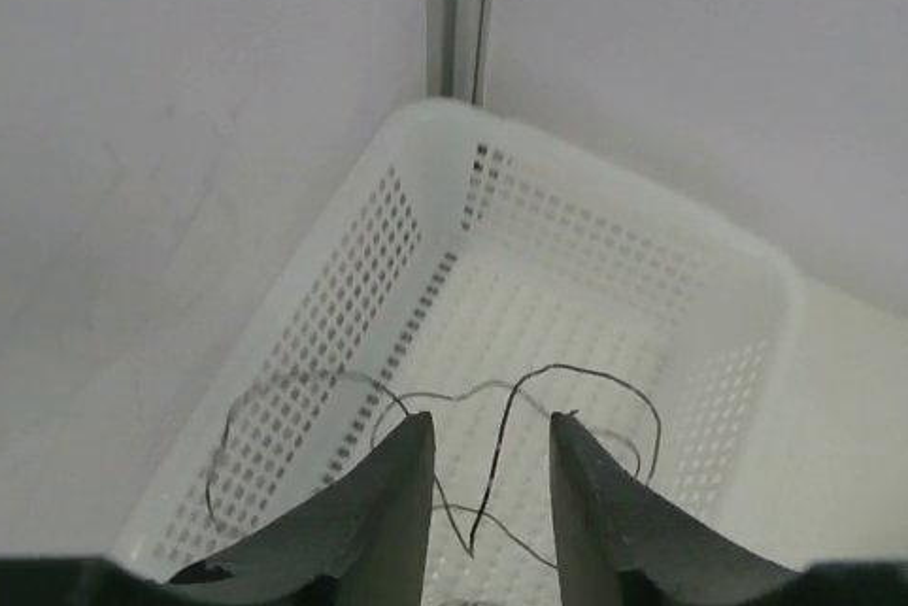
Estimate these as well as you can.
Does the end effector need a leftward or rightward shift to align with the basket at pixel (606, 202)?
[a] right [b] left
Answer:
a
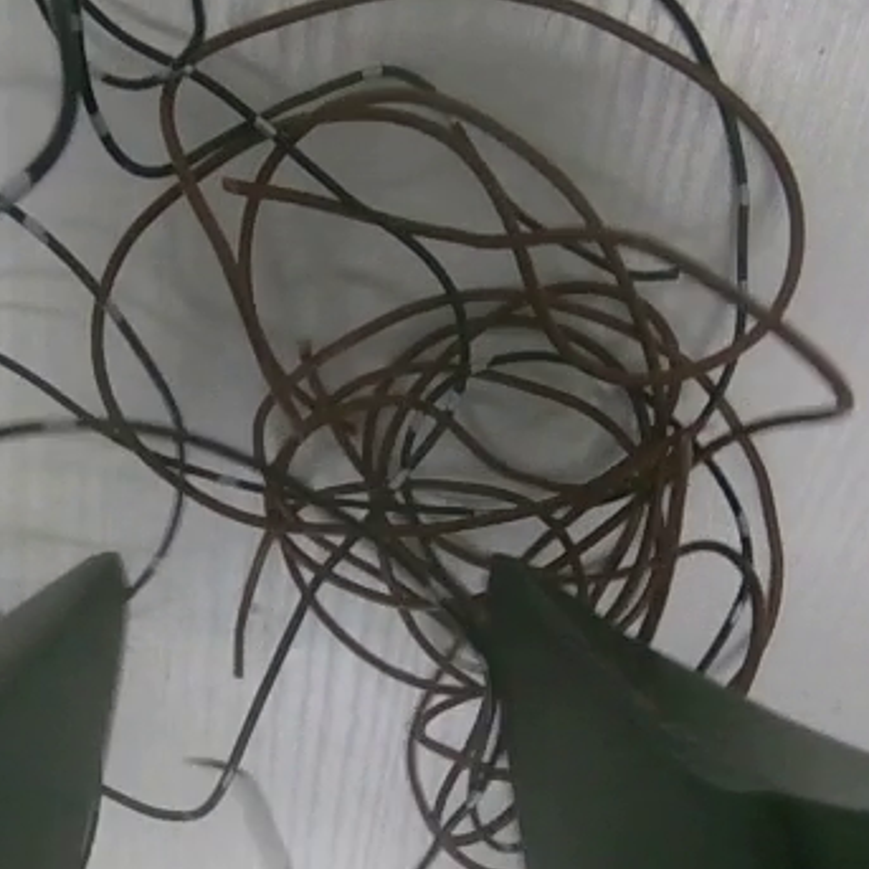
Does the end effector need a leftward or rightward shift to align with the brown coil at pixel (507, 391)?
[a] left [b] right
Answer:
b
